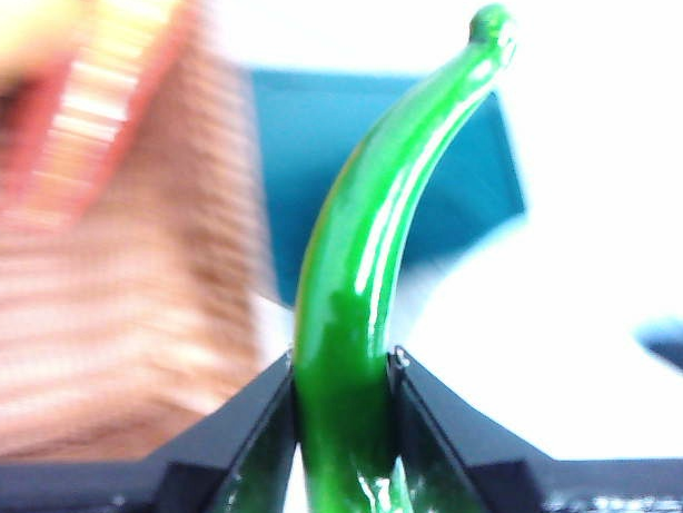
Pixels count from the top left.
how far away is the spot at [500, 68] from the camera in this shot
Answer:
About 0.124 meters.
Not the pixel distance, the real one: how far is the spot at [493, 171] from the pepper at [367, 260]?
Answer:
About 0.355 meters.
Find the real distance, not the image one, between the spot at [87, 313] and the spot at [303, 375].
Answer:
About 0.191 meters.
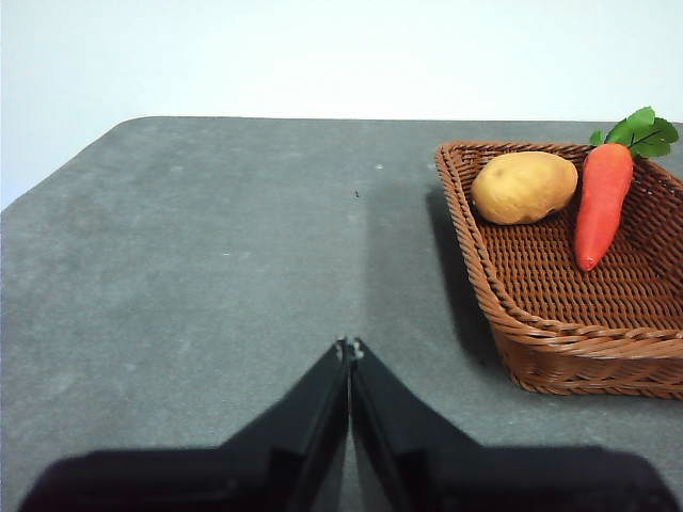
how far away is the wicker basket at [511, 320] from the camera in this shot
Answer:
About 0.236 meters.
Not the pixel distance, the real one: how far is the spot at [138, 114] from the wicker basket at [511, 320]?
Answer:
About 0.696 meters.
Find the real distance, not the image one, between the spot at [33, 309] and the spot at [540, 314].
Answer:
About 0.340 meters.
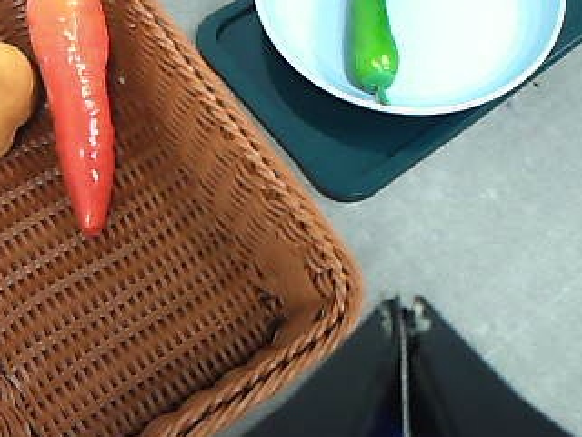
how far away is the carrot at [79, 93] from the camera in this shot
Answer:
About 0.471 meters.
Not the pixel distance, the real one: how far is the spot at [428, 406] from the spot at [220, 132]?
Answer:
About 0.357 meters.
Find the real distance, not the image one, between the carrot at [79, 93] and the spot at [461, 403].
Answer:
About 0.410 meters.
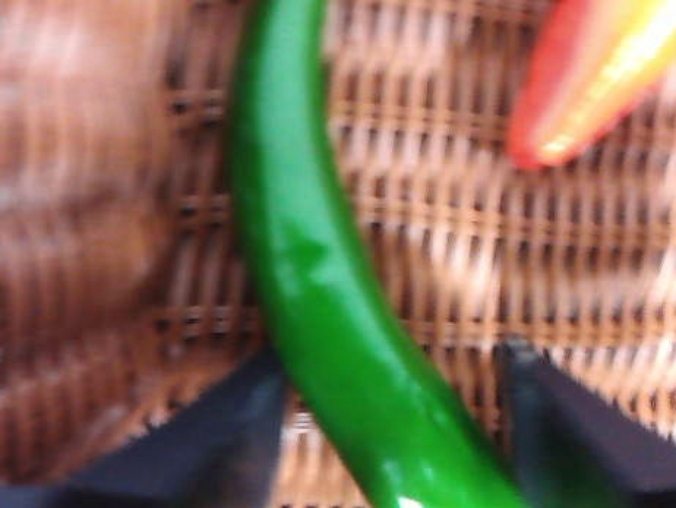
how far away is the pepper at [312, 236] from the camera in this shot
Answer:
About 0.106 meters.
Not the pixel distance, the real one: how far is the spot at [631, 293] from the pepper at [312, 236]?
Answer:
About 0.075 meters.
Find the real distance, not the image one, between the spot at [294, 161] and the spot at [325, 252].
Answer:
About 0.016 meters.
